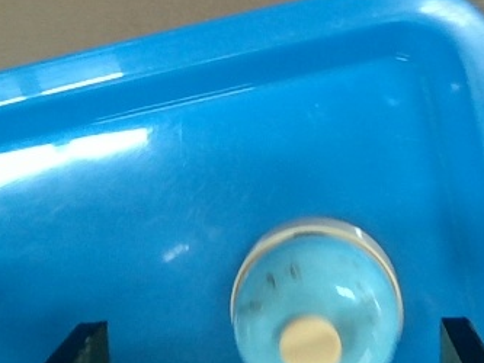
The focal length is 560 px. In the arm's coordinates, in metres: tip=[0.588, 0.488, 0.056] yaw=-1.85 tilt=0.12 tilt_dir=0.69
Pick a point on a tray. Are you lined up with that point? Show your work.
Tray: at (102, 182)
Where the gripper would land: (285, 300)
Error right in the picture: about -0.077 m
Error up in the picture: about 0.034 m
Picture right, in the arm's axes = (cos(yaw), sin(yaw)) = (cos(-1.85), sin(-1.85)) = (-0.276, -0.961)
Picture up, in the arm's axes = (-sin(yaw), cos(yaw)) = (0.961, -0.276)
Move = error right * picture right + error up * picture up = -0.077 * (-0.276, -0.961) + 0.034 * (0.961, -0.276) = (0.054, 0.065) m
Goal = tip + move = (0.588, 0.488) + (0.054, 0.065) = (0.642, 0.553) m
Distance to move = sqrt(0.054^2 + 0.065^2) = 0.085 m
Lined up (within 0.02 m)? 0.085 >= 0.02, so no
